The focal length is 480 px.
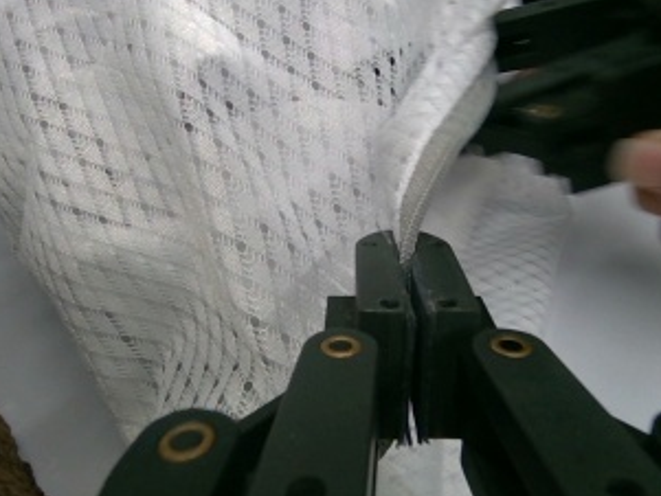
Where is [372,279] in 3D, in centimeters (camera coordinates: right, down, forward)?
(0.8, 0.6, 8.6)

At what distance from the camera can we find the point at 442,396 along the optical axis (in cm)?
7.5

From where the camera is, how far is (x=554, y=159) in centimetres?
15.6

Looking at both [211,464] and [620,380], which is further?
[620,380]

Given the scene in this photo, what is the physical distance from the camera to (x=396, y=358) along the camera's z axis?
0.252ft

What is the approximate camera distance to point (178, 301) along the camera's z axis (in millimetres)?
130

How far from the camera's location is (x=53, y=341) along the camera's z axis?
6.32 inches

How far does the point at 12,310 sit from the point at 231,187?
0.331 feet

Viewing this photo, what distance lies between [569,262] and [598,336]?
0.117 feet

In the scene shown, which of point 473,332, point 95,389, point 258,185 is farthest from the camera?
point 95,389

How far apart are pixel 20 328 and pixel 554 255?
8.17 inches

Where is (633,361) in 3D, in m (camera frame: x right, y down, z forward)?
(0.117, 0.044, 0.178)

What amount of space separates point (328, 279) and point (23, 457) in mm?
103

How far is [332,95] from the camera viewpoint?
0.126 meters

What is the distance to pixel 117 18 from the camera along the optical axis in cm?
11.3

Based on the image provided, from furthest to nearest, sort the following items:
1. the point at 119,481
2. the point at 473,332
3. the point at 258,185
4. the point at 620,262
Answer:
the point at 620,262
the point at 258,185
the point at 473,332
the point at 119,481

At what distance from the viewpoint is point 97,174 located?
12.0 centimetres

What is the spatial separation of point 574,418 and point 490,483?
0.061 feet

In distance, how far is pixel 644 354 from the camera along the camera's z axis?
18.0cm

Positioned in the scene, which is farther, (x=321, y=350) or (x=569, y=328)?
(x=569, y=328)

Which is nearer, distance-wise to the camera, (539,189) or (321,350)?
(321,350)

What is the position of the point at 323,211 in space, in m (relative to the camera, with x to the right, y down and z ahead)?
(-0.002, -0.009, 0.124)

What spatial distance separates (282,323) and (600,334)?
0.440ft
